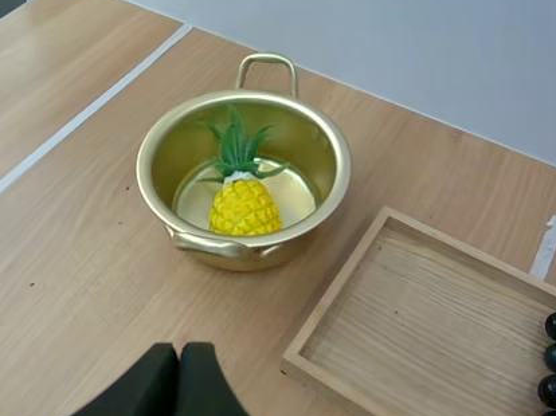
Estimate the camera's range to the point at (395, 31). Answer in centimetres. No need to be exact. Leave out the unit.
49

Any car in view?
no

Is a small yellow pineapple in the frame?
yes

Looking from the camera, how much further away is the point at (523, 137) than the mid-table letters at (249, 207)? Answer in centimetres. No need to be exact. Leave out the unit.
not in view

what is distance between the point at (355, 35) and the point at (183, 50)
Answer in centimetres. No need to be exact. Leave out the unit.
20

